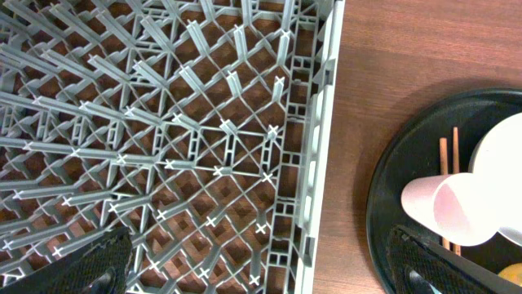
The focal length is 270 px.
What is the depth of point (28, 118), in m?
0.364
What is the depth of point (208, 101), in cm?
37.2
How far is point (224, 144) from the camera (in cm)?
36.7
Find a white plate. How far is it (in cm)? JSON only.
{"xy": [495, 162], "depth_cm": 36.7}
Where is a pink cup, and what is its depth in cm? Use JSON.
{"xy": [449, 201], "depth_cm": 29.1}
